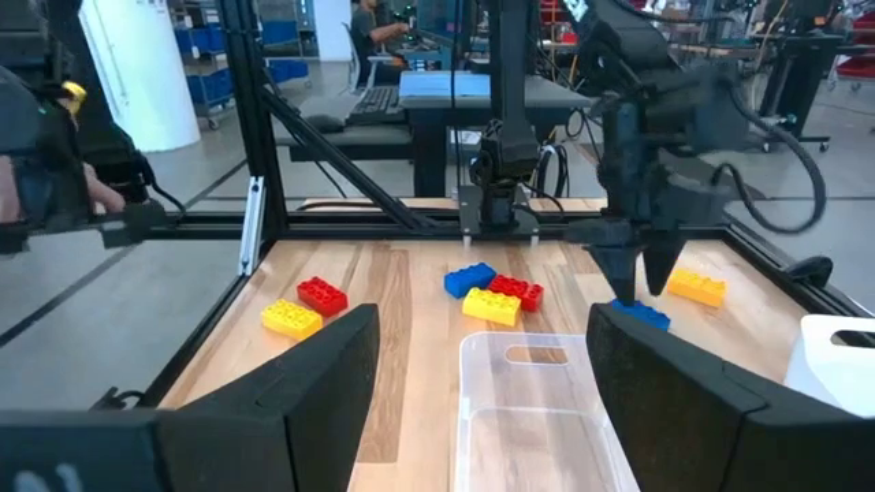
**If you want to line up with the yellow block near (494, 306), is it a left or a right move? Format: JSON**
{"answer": "right"}

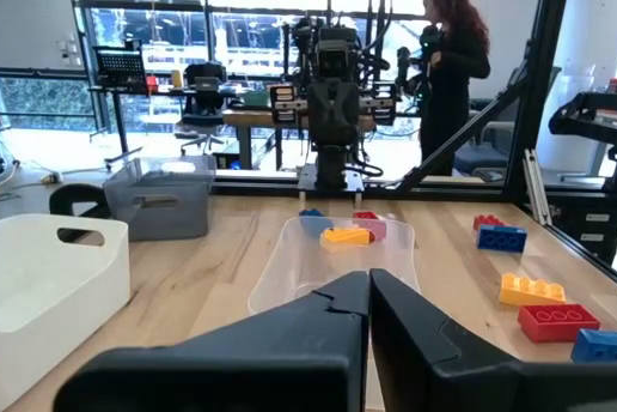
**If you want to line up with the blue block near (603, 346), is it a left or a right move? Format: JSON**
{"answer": "right"}

